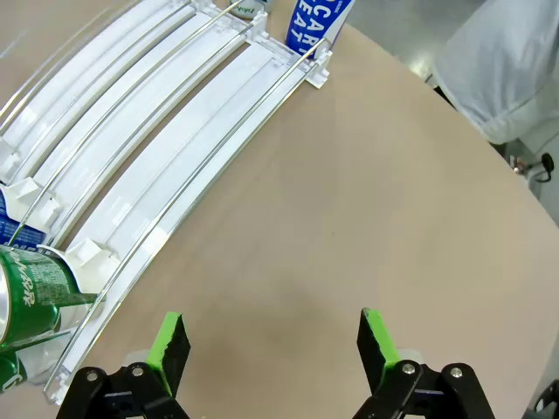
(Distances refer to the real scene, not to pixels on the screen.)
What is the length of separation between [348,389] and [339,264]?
11.2cm

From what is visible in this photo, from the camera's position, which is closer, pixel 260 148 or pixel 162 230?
pixel 162 230

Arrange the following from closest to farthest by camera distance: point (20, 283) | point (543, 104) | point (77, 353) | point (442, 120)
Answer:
1. point (20, 283)
2. point (77, 353)
3. point (442, 120)
4. point (543, 104)

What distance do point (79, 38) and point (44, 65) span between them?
0.050 meters

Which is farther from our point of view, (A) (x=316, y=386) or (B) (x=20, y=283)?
(A) (x=316, y=386)

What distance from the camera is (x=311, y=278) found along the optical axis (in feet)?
0.845

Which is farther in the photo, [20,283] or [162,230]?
[162,230]

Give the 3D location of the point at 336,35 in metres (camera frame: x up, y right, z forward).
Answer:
(0.177, 0.055, 0.273)

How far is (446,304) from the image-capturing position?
0.275 m

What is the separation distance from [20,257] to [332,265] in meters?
0.226

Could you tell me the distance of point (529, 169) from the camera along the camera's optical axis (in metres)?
0.925

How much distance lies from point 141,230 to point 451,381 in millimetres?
231

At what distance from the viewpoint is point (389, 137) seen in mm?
299

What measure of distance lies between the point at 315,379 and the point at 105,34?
0.398 m

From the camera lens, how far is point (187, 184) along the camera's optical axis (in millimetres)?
251

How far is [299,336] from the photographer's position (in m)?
0.246

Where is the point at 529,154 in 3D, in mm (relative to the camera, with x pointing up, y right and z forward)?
(245, 988, 961)

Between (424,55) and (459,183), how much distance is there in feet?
5.435

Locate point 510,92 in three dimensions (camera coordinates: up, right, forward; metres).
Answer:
(0.255, 0.478, 0.499)

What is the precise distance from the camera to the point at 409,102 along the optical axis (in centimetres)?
31.4

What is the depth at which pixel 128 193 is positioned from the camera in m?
0.241

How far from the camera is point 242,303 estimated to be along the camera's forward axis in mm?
244

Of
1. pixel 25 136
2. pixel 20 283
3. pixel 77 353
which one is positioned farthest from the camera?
pixel 25 136
